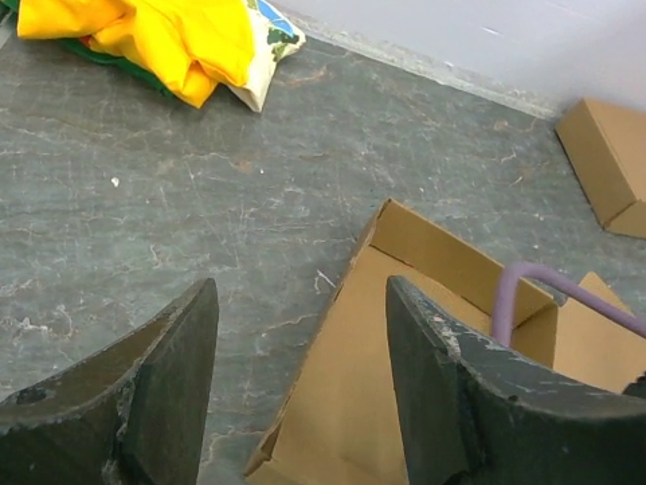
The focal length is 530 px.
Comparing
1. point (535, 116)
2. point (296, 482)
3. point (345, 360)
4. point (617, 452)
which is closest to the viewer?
point (617, 452)

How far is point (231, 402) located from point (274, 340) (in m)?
0.06

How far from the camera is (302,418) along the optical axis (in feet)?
1.33

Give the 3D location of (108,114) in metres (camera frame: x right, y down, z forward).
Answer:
(-0.211, -0.125, 0.501)

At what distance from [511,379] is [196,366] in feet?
0.23

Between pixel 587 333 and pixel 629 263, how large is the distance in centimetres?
22.9

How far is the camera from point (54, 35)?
472 mm

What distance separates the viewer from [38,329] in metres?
0.37

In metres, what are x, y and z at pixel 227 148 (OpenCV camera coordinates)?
(-0.098, -0.097, 0.534)

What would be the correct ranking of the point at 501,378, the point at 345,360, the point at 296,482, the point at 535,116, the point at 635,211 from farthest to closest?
the point at 535,116
the point at 635,211
the point at 345,360
the point at 296,482
the point at 501,378

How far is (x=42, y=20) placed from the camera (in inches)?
17.94

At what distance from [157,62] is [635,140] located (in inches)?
25.03

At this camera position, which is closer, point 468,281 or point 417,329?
point 417,329

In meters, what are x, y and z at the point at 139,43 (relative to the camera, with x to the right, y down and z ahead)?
(-0.163, -0.176, 0.450)

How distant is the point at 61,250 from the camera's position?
410 millimetres

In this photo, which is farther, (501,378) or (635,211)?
(635,211)

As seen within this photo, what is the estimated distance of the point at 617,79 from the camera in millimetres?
751

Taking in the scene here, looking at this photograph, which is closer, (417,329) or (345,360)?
(417,329)

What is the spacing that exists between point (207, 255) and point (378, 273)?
0.539ft

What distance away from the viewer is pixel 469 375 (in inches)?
3.21

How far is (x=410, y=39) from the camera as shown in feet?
2.31

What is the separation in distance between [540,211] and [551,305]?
0.668ft

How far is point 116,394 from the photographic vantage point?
7.4cm
